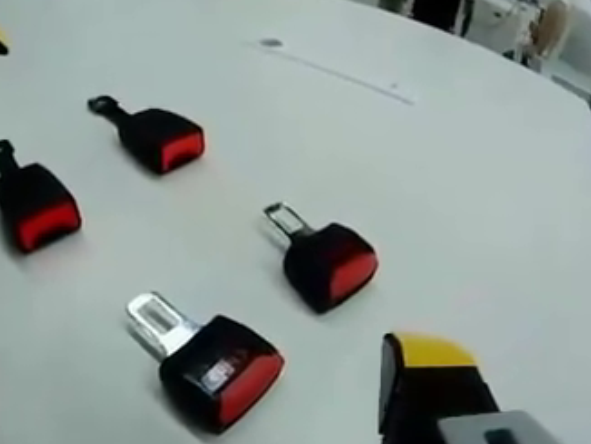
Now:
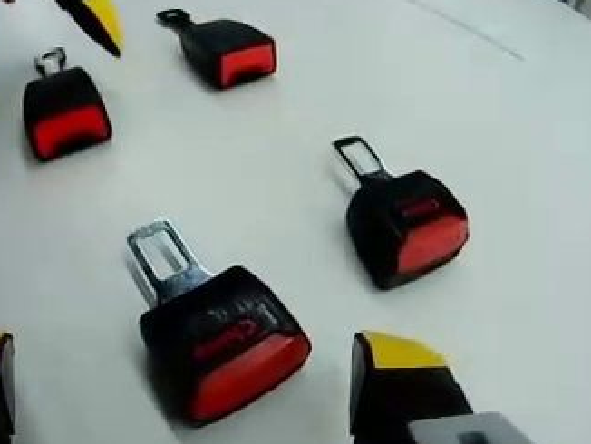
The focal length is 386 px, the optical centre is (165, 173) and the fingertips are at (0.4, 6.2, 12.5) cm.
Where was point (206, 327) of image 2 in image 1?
[210, 359]
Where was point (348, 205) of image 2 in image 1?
[284, 257]
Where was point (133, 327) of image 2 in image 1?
[151, 372]
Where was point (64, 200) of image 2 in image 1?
[56, 285]
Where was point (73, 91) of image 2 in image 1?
[40, 188]
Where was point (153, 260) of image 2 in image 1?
[149, 322]
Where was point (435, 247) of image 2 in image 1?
[355, 277]
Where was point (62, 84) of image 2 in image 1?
[27, 181]
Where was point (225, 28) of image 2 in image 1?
[157, 117]
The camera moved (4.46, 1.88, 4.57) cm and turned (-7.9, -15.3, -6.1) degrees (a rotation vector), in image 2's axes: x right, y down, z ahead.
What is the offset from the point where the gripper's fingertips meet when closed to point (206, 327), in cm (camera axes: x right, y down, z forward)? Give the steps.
In image 1: (210, 359)
Lens distortion: large, but it has little effect on this depth
With the camera's turn undone = (210, 359) rotated by (7.9, 15.3, 6.1) degrees = (297, 315)
Disparity in x = 297 - 206 = 91 px
Pixels from centre = 297 - 165 = 132 px
Depth = (focal length * move right - pixels from centre * move ahead) / disparity = (386 * 4.46 - 132 * 4.57) / 91 = (1721.56 - 603.24) / 91 = 1118.32 / 91 = 12.3 cm
Right of the camera ~ 1.4 cm
Down from the camera ~ 5.2 cm
From the fingertips = (right, down, depth) - fingertips = (1.4, 5.2, 12.3) - (0.4, 6.2, 12.5) = (1.0, -1.0, -0.2) cm
Between the fingers? yes
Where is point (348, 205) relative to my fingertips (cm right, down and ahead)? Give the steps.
In image 1: (284, 257)
Lens distortion: too large to triangulate
Estimated depth ~ 16.5 cm
Right of the camera ~ 8.5 cm
Down from the camera ~ 1.5 cm
From the fingertips = (right, down, depth) - fingertips = (8.5, 1.5, 16.5) - (0.4, 6.2, 12.5) = (8.1, -4.7, 4.0) cm
Between the fingers? no
